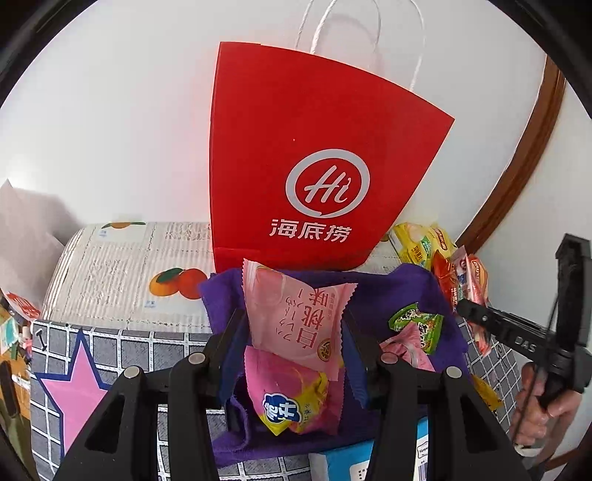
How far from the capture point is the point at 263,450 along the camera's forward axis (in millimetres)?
143

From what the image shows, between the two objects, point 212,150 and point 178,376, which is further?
point 212,150

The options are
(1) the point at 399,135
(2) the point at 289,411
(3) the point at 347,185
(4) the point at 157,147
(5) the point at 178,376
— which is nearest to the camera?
(5) the point at 178,376

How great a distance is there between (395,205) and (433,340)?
19.3 centimetres

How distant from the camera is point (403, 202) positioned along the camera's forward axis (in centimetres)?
24.5

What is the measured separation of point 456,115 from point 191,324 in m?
0.53

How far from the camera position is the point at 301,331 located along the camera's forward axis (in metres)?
0.12

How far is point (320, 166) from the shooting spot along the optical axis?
0.19 metres

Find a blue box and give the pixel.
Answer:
[355,463]

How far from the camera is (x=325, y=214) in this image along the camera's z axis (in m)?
0.24

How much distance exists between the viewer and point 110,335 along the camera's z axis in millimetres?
193

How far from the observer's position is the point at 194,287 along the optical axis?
277mm

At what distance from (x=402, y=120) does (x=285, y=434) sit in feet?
1.04

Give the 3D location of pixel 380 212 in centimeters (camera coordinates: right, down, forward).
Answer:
(10.6, -5.2, 25.1)

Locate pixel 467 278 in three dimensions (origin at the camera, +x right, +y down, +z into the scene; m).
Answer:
(0.320, 0.039, 0.323)

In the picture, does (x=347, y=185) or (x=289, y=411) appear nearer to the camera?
(x=289, y=411)

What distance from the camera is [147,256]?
285 millimetres

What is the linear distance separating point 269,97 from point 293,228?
14.8 centimetres
